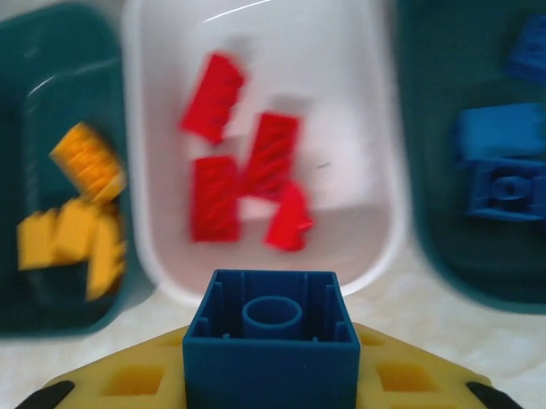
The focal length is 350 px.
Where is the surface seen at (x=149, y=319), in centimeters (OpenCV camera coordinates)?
(-10.3, 9.6, 29.0)

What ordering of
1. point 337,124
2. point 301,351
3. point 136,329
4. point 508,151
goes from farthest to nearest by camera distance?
point 136,329, point 337,124, point 508,151, point 301,351

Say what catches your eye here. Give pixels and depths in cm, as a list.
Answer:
- blue lego [269,345]: 6.2 cm
- white tub [340,91]: 26.8 cm

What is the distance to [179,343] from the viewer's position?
7.8 centimetres

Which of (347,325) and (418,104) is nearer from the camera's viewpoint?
(347,325)

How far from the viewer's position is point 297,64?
27.8 cm

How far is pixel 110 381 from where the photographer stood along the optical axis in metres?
0.064

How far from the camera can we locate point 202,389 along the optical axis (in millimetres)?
64

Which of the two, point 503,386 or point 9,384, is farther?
point 9,384

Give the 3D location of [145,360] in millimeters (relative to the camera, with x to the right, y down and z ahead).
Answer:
(-26, 31, 70)

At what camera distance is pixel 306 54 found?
0.277m

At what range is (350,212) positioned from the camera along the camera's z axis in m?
0.257

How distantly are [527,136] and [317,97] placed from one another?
0.139 metres

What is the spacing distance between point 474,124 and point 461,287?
0.101 meters

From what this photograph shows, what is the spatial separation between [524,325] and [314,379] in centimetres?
23.2

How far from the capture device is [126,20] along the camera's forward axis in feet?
0.803

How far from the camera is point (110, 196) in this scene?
0.946ft

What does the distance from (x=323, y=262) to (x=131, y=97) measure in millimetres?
176
